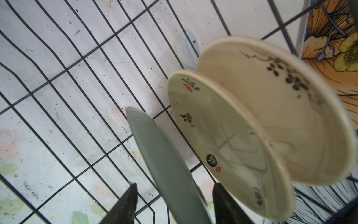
1. Is pixel x=118, y=60 more in the foreground than pixel x=306, y=43? (Y/N)
Y
2. In this image, is pixel x=90, y=195 over 30 cm away from the camera? (Y/N)
N
3. what is distance of pixel x=257, y=11 to the camera
(Unit: cm) A rough figure will do.
20 cm
4. How far back from the lens is pixel x=92, y=199 in cm? A rough figure will do.
21 cm
